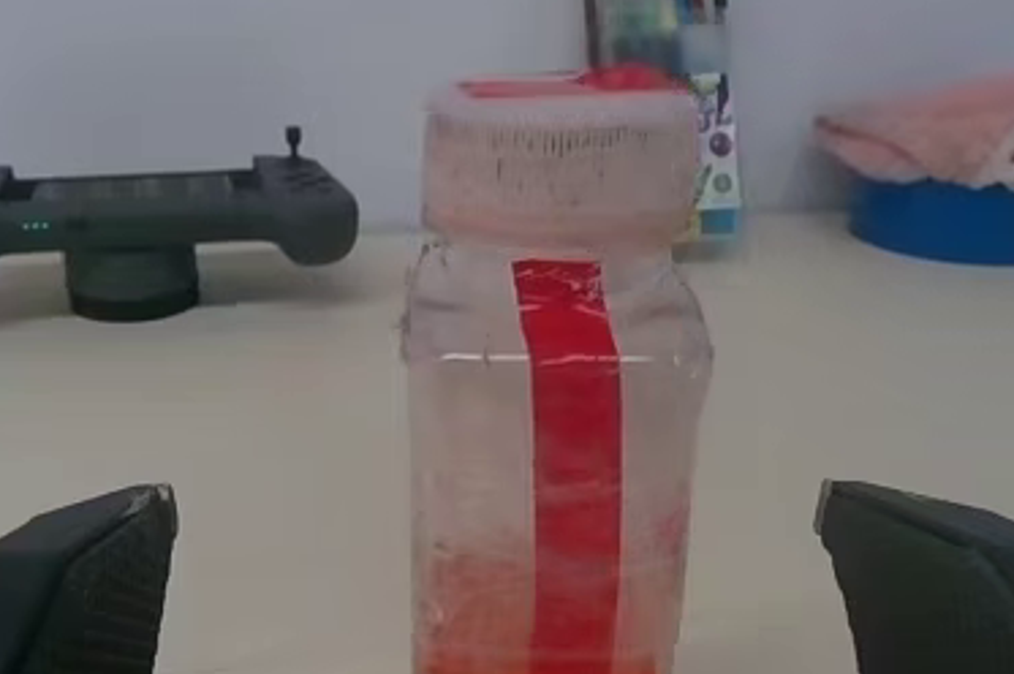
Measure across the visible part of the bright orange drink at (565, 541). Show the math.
True size ≈ 4.0 cm
Edge pixels: (412, 544), (690, 539)
Size in pixels = √((690 - 412)² + (544 - 539)²) = 278 px
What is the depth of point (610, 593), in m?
0.155
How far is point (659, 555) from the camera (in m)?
0.153
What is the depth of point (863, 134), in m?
0.630
